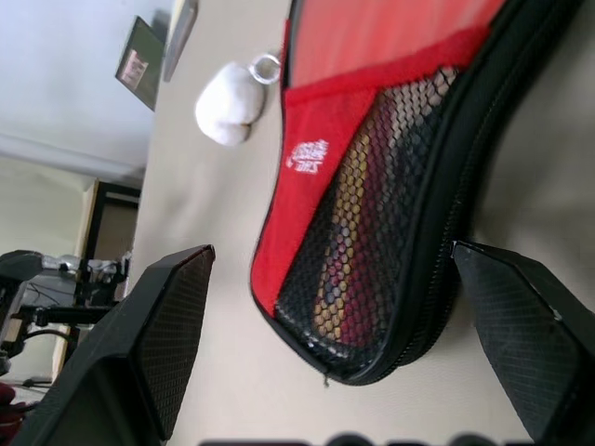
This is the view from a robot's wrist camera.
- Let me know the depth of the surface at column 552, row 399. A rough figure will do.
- It's roughly 6 centimetres from the lens.
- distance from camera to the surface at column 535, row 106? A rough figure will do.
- About 11 centimetres from the camera.
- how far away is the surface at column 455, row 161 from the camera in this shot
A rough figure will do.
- I'd estimate 11 centimetres.
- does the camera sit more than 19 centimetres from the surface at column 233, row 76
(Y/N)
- Y.
